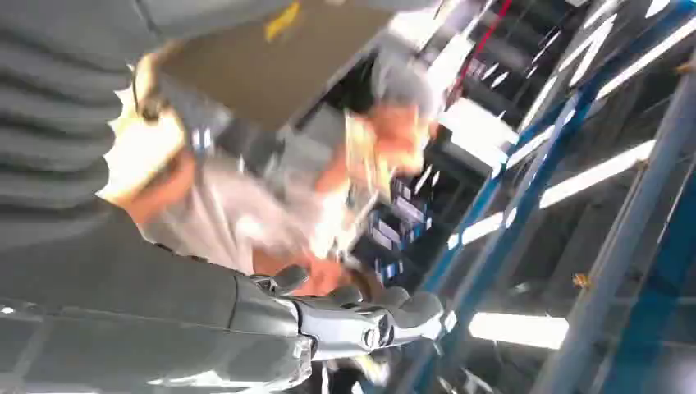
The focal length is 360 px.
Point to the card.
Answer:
(360,168)

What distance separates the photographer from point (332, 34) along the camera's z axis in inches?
19.03

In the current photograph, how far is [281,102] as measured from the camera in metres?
0.434

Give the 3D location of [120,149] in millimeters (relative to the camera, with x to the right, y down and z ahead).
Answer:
(-368, -80, 569)

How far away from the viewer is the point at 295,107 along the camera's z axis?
429mm

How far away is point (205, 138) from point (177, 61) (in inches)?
10.39

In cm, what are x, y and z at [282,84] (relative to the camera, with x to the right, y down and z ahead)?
(-8.3, -14.5, 44.8)

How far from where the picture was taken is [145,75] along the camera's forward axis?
51.5cm

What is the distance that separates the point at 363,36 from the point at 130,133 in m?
0.396

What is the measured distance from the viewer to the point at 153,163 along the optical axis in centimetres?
66.9

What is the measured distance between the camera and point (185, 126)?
2.214 ft

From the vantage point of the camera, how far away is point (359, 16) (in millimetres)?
495

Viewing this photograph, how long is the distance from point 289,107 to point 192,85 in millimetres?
140

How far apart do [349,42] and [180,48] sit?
9.28 inches

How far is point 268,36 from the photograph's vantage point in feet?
1.608
